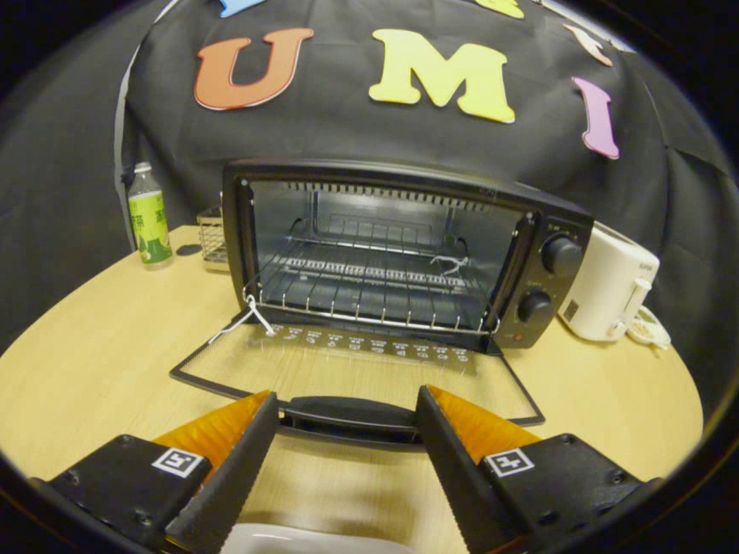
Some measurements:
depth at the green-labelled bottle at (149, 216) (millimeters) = 329
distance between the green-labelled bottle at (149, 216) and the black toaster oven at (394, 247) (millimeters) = 394
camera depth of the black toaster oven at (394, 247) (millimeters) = 427
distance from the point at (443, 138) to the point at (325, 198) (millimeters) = 326
